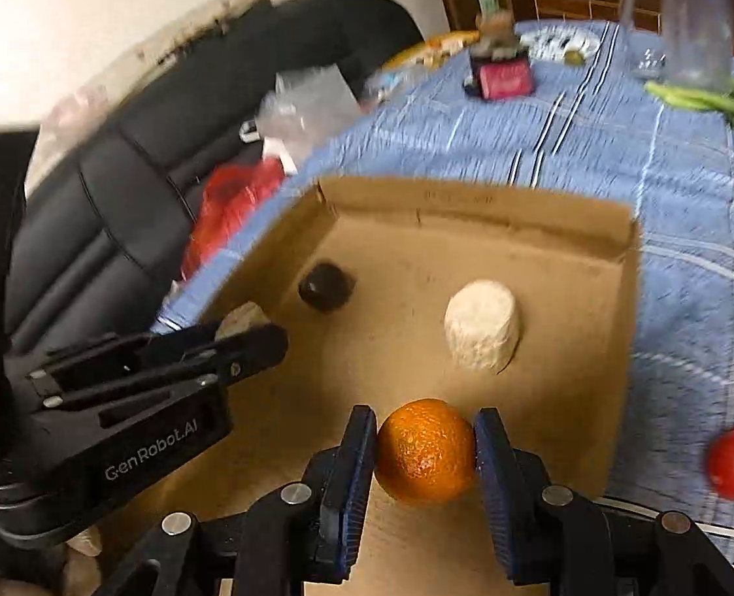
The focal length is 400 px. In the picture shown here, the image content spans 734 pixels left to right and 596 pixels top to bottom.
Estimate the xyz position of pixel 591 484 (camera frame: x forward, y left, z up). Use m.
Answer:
(0.104, -0.071, -0.060)

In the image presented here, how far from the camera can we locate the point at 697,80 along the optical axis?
9.37 inches

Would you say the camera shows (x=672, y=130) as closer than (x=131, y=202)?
Yes

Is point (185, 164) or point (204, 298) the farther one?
point (185, 164)

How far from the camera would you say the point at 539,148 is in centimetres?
26.1

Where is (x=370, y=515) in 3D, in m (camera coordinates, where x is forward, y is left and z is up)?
(0.151, 0.001, -0.091)

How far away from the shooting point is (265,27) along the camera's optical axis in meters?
0.90

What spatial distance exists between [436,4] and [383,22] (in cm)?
43.1

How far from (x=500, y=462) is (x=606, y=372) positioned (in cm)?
9.4

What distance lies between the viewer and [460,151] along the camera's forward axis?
0.935 feet

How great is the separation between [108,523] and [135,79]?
1.17m

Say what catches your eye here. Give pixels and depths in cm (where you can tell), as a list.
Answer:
- pale rough chunk [482, 333]: 15.6 cm
- open cardboard box [616, 282]
- orange [425, 452]: 10.4 cm
- glass jug [692, 29]
- dark round fruit [325, 287]: 22.2 cm

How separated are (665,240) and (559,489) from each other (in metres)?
0.18

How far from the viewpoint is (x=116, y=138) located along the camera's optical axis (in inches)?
31.83

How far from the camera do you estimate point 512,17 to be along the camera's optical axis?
0.27 m

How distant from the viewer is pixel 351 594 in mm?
131

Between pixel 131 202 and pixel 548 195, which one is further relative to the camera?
pixel 131 202

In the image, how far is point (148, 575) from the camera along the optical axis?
0.05m
